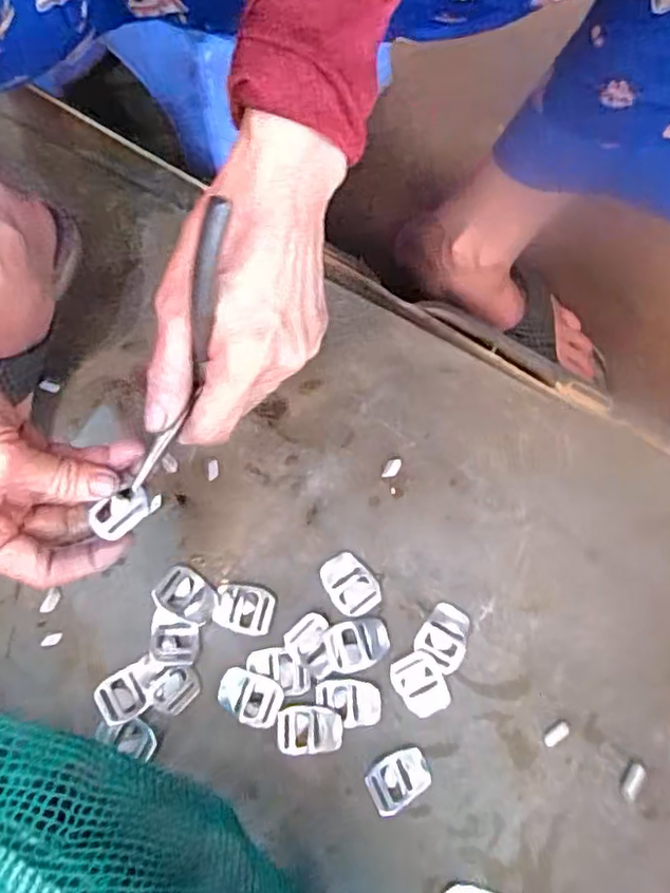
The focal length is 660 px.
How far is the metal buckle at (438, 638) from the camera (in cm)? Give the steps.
Endpoints: (464, 613), (432, 657)
True span ~ 3.4 cm
Span in the image = sqrt((464 - 432)**2 + (657 - 613)**2) = 54 px
Distance = focal length * true span / span in the image = 660 * 3.4 / 54 = 41.6 cm
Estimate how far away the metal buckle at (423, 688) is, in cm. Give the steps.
Endpoints: (405, 655), (438, 711)
True span ~ 4.0 cm
Span in the image = sqrt((438 - 405)**2 + (711 - 655)**2) = 65 px
Distance = focal length * true span / span in the image = 660 * 4.0 / 65 = 40.6 cm
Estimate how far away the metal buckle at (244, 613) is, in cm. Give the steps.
Endpoints: (212, 610), (274, 610)
True span ~ 3.9 cm
Span in the image = 274 - 212 = 62 px
Distance = focal length * true span / span in the image = 660 * 3.9 / 62 = 41.5 cm
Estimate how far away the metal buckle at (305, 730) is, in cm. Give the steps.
Endpoints: (276, 730), (343, 730)
True span ~ 4.0 cm
Span in the image = 343 - 276 = 67 px
Distance = focal length * true span / span in the image = 660 * 4.0 / 67 = 39.4 cm
